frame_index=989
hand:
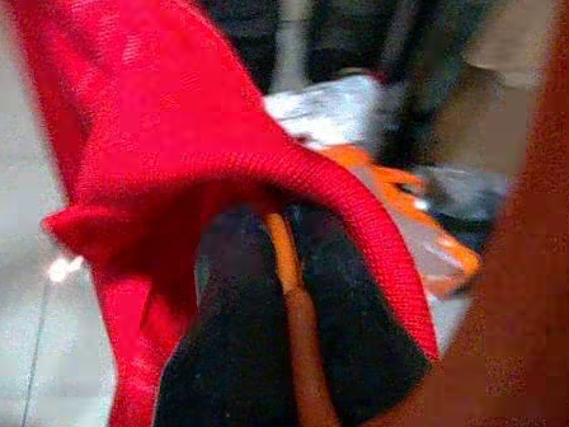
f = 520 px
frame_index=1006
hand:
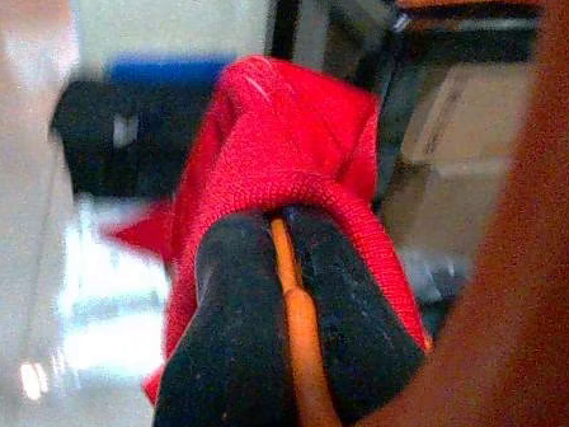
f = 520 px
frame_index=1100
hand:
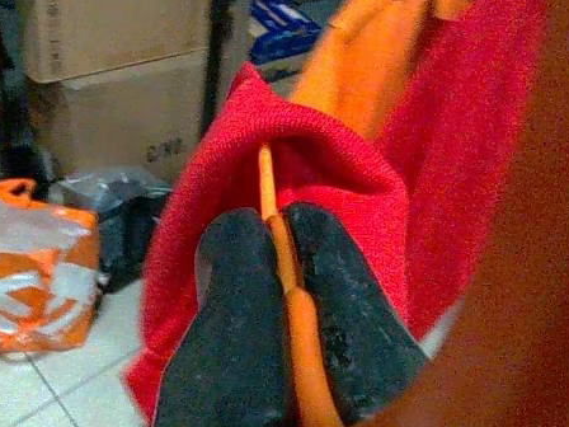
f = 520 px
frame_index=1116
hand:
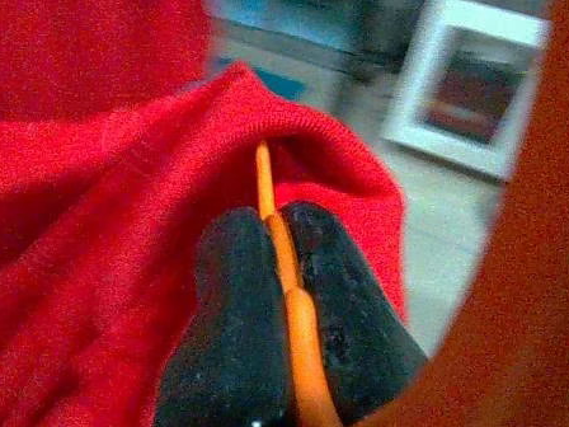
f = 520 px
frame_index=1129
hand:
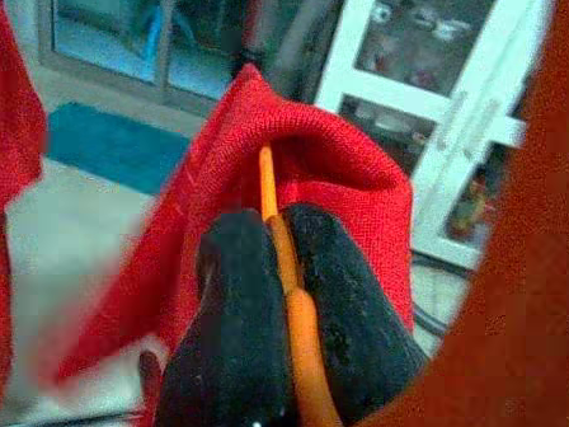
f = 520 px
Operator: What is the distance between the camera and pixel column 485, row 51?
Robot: 98.6 cm
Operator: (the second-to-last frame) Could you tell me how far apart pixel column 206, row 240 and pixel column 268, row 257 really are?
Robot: 1.2 cm
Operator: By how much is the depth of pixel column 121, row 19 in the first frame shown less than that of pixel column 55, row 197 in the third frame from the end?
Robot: 93.3 cm
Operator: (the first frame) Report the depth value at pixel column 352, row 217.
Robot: 8.8 cm
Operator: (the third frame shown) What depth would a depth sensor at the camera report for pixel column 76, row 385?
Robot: 88.8 cm
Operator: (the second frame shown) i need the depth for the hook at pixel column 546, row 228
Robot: 5.2 cm
